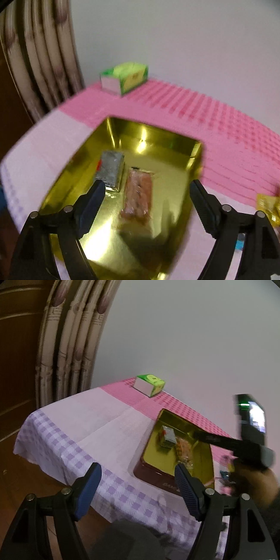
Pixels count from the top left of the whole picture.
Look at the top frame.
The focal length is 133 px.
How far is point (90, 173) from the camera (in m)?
0.206
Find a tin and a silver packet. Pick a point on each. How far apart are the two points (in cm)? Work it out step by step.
Tin: at (154, 133), depth ≈ 21.9 cm
Silver packet: at (110, 170), depth ≈ 18.3 cm
Offset in the image plane ≈ 8.5 cm
Depth offset = 21.9 - 18.3 = 3.6 cm
Straight-line distance = √(offset in the image plane² + depth offset²) = √(8.5² + 3.6²) = 9.2 cm
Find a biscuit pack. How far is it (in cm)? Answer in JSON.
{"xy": [138, 192], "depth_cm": 17.0}
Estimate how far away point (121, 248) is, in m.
0.137
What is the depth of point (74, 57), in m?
0.565
